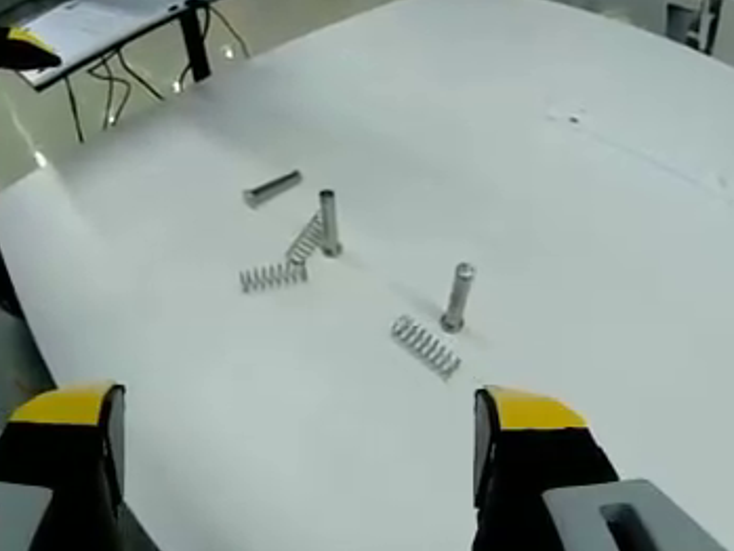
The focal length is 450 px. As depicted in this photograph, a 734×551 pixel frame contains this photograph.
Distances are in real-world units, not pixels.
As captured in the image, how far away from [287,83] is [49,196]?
0.355 meters

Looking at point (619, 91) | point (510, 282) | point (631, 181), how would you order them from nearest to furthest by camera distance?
point (510, 282)
point (631, 181)
point (619, 91)

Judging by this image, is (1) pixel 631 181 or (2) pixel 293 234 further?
(1) pixel 631 181

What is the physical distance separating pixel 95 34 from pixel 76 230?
0.251 m

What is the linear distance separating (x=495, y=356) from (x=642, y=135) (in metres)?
0.393

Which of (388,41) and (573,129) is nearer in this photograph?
(573,129)

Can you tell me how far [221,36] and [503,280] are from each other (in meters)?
3.411

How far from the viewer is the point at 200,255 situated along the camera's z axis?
1.170 ft

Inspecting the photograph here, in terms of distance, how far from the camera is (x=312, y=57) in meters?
0.634

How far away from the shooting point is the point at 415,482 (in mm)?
240

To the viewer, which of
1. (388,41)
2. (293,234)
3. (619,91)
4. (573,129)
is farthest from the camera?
(388,41)

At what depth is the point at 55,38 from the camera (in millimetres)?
415

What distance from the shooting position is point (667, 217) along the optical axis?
37.7 cm

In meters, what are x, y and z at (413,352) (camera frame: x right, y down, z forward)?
(0.032, 0.052, 0.298)

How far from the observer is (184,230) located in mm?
378

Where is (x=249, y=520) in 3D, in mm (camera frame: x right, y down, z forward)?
(-59, 143, 222)

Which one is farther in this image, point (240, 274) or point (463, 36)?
point (463, 36)

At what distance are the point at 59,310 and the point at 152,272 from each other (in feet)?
0.299

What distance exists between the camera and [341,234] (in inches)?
14.69

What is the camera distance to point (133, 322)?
310 millimetres

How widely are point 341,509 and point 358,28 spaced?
763 millimetres

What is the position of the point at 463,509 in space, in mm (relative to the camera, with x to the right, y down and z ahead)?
(60, 135, 227)

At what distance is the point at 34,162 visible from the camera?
1.855m
